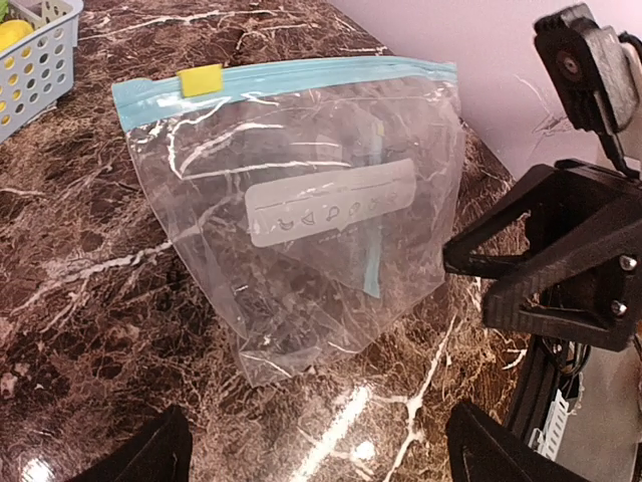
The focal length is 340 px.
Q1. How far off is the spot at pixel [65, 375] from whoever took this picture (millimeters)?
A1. Around 160 millimeters.

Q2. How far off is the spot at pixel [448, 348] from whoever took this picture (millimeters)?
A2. Around 286 millimeters.

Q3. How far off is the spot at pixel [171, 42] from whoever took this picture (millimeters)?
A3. Around 302 millimeters.

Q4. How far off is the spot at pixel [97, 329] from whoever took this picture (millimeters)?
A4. Around 180 millimeters.

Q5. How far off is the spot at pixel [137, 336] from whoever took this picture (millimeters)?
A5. Around 190 millimeters.

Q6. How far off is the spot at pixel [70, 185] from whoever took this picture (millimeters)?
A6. Around 206 millimeters.

